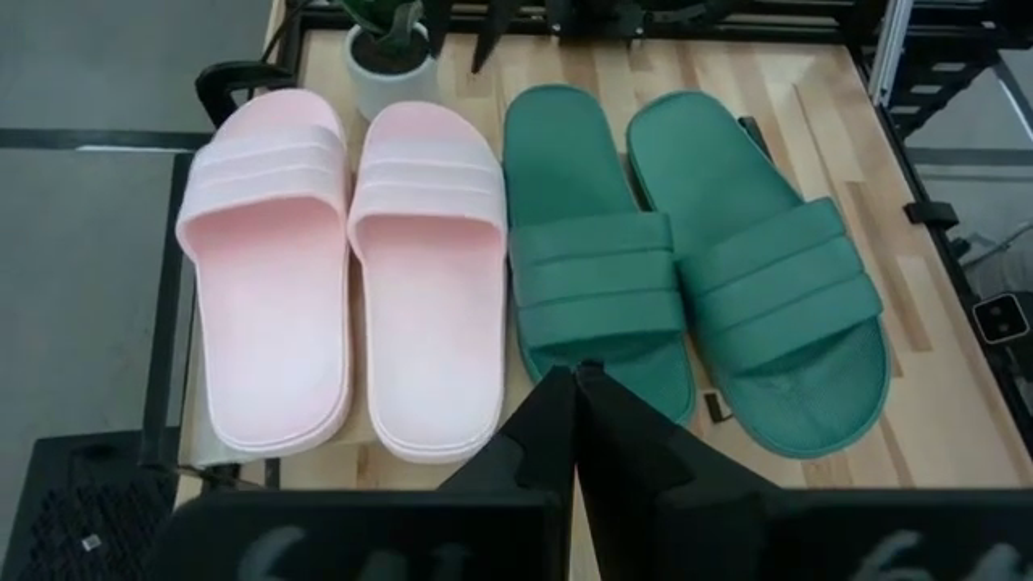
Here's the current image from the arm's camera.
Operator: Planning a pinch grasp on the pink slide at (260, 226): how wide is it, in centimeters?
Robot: 8.4 cm.
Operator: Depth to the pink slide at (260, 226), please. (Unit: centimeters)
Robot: 30.8 cm.
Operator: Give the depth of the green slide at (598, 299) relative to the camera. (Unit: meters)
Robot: 0.303 m.
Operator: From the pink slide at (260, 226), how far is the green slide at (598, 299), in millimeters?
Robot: 203 mm.
